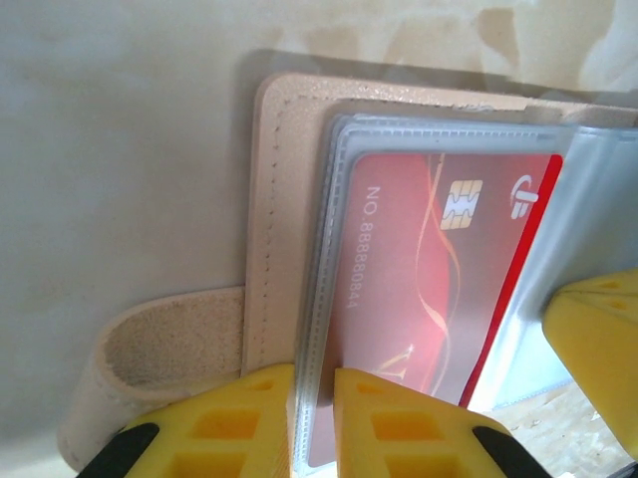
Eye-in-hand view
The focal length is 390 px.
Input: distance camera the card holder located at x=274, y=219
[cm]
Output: 7.2 cm.
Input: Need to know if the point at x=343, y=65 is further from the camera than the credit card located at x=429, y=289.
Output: No.
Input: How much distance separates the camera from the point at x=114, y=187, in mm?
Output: 62 mm.
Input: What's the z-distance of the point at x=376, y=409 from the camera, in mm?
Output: 70 mm.
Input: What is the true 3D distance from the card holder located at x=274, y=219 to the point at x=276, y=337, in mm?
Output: 27 mm.
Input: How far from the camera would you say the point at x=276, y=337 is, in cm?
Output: 8.4 cm.
